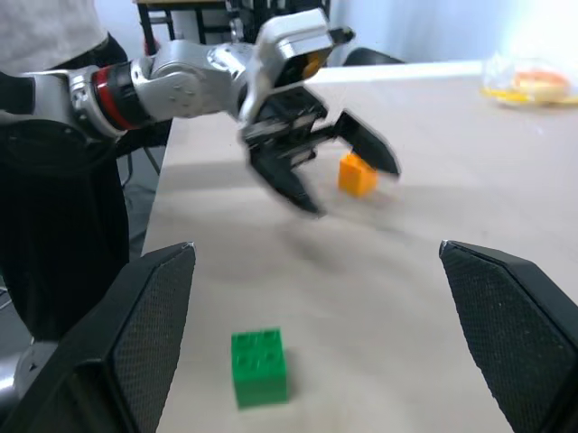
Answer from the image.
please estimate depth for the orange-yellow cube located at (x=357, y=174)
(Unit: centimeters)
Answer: 36.9
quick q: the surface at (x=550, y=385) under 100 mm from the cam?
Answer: Yes
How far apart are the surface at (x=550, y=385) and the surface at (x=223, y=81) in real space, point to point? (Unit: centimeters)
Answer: 30.2
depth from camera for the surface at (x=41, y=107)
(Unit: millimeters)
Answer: 299
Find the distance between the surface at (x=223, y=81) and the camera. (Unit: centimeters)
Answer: 30.6
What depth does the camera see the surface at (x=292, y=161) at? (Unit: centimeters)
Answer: 31.5
